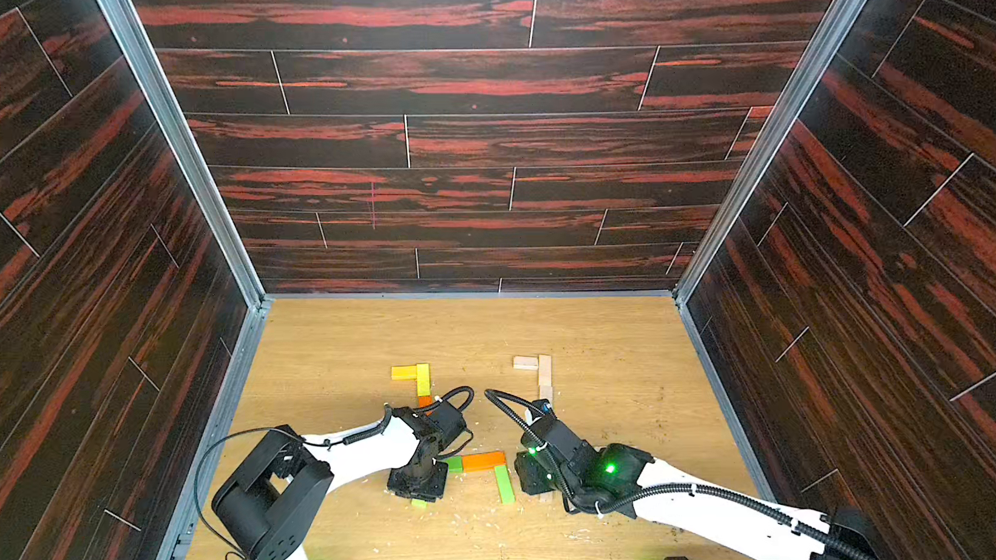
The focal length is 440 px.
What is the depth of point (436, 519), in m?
0.85
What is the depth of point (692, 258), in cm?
115.3
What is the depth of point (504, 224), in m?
1.06
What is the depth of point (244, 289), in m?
1.20
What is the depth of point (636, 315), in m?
1.18
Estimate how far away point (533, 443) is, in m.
0.61
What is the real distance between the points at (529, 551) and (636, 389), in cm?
45.4
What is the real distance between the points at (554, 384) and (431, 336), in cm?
32.5
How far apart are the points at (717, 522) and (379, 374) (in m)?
0.74
